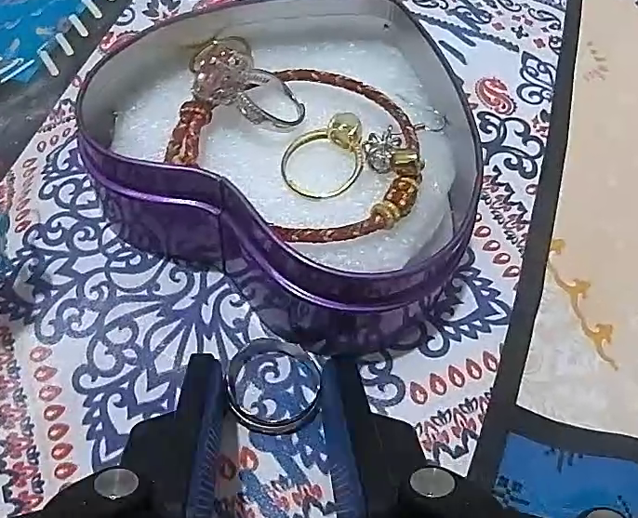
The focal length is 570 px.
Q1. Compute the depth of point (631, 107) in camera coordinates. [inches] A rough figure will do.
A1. ~7 in

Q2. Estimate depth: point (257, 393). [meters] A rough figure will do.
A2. ~0.13 m

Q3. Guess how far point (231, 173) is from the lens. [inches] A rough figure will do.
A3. ~5 in

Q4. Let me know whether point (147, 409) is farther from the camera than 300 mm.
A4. no

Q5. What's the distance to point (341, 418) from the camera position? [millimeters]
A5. ~101 mm

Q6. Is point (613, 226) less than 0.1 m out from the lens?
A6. no

